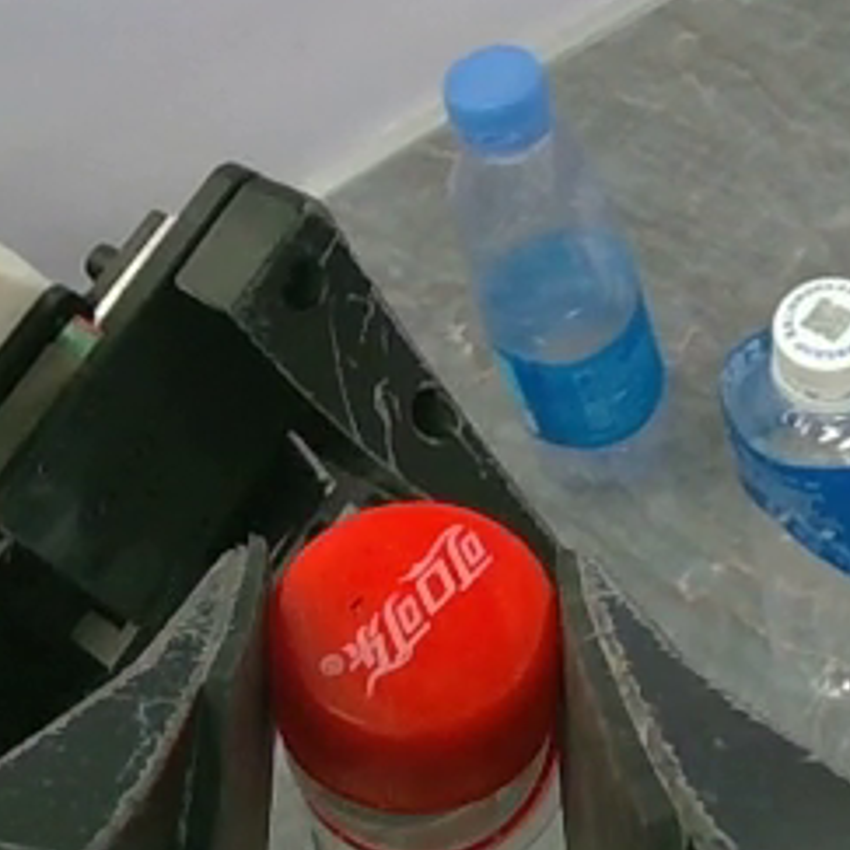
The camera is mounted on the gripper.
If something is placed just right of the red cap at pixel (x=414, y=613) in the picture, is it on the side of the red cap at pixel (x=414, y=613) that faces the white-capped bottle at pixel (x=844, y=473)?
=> yes
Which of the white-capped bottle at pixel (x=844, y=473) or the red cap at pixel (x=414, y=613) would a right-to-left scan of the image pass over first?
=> the white-capped bottle
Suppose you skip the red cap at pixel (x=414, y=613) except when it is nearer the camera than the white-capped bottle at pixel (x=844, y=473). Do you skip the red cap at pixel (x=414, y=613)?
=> no
